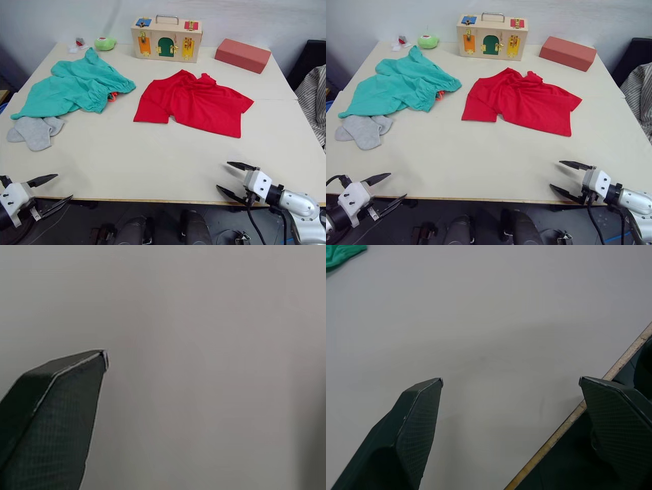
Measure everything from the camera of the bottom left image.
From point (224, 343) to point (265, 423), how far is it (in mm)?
27

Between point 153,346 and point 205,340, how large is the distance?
1.6cm

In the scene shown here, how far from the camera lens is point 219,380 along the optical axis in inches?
4.35

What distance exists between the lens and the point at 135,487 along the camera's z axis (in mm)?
92

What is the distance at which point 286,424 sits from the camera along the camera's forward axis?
10.5cm

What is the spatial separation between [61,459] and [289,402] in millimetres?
64

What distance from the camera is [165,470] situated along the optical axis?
9.6 cm

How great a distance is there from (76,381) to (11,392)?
1.3 centimetres

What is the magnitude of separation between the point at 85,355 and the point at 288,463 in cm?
5.8

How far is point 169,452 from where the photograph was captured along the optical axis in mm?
99

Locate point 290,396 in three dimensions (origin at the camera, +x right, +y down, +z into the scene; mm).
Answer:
(37, 9, 109)

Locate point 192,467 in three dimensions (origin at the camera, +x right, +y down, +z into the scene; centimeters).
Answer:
(0.7, 2.5, 9.8)

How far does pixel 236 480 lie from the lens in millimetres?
97

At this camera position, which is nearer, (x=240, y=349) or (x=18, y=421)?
(x=18, y=421)

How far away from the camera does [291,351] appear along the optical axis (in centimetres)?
11.7

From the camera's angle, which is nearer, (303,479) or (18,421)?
(18,421)

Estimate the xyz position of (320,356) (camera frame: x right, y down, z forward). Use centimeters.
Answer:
(4.9, -0.3, 11.6)

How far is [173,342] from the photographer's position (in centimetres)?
11.5

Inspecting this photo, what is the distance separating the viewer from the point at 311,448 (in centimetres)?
10.2
